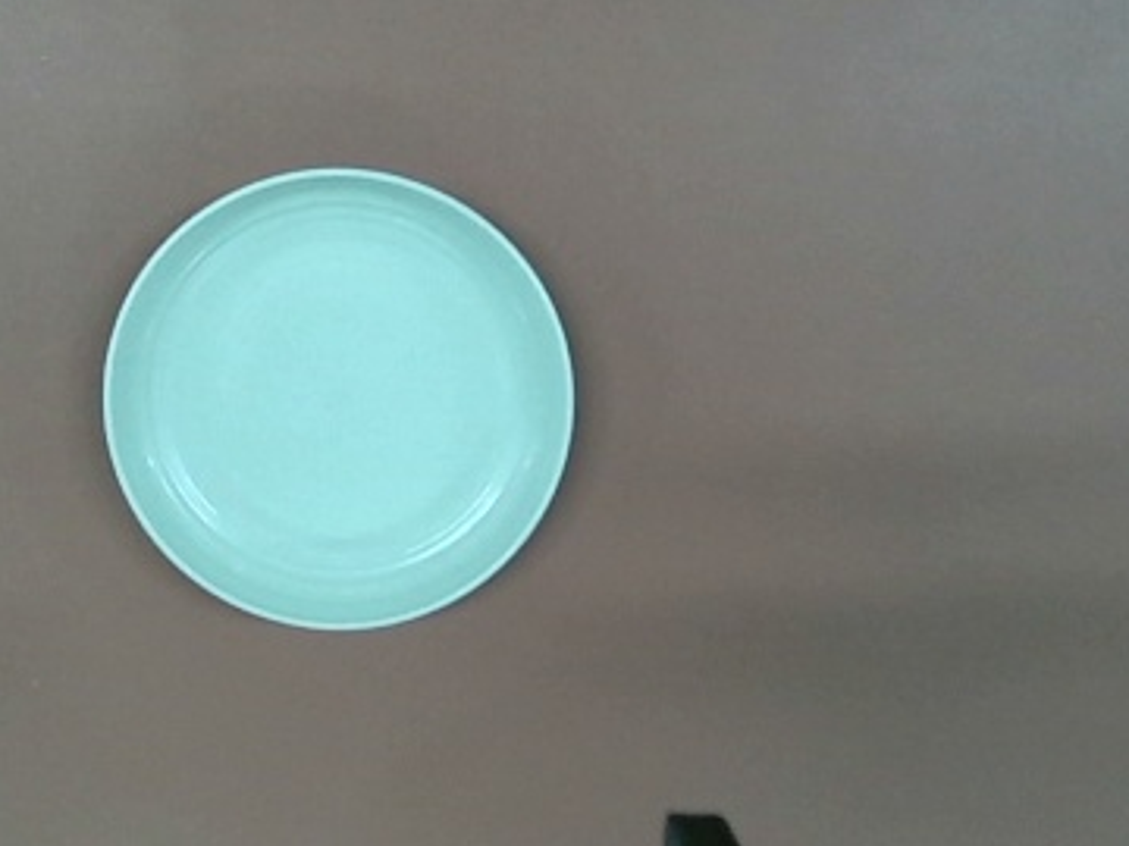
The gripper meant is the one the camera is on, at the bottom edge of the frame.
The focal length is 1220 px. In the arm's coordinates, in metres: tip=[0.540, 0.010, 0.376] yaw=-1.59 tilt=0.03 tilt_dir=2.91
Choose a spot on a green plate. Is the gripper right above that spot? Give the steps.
Green plate: at (337, 402)
Where the gripper would land: (372, 412)
Gap right in the image ≈ -0.015 m
Gap up in the image ≈ 0.005 m
Image right, in the arm's axes = (cos(yaw), sin(yaw)) = (cos(-1.59), sin(-1.59)) = (-0.019, -1.000)
Image up, in the arm's axes = (-sin(yaw), cos(yaw)) = (1.000, -0.019)
Move = gap right * image right + gap up * image up = -0.015 * (-0.019, -1.000) + 0.005 * (1.000, -0.019) = (0.005, 0.015) m
Target = tip + move = (0.540, 0.010) + (0.005, 0.015) = (0.545, 0.025) m
Length of the move = sqrt(0.005^2 + 0.015^2) = 0.016 m
Lined up (within 0.02 m)? 0.016 < 0.02, so yes
